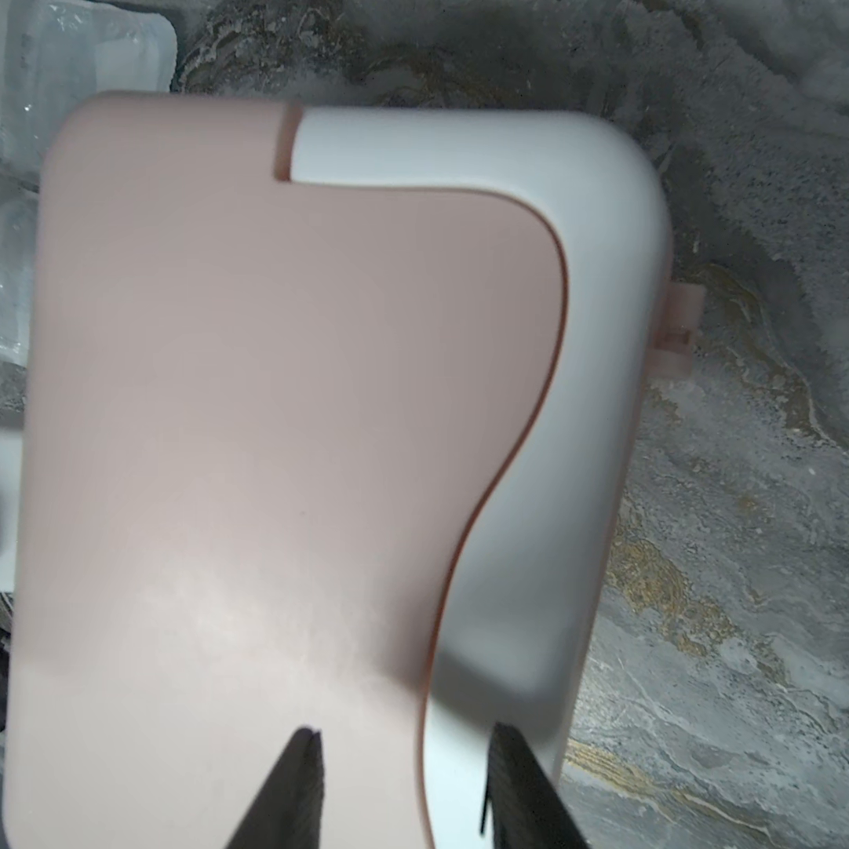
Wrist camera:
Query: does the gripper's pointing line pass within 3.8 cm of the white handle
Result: No
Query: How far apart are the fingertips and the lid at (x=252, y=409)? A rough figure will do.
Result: The fingertips are 8 cm from the lid.
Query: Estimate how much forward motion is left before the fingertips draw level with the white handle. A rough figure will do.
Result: I'd say 4 cm.
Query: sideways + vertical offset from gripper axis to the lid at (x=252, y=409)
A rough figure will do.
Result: The gripper should go 4 cm left and 4 cm up.
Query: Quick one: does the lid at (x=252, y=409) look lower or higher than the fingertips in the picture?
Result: In the picture, the lid at (x=252, y=409) appears higher than the fingertips.
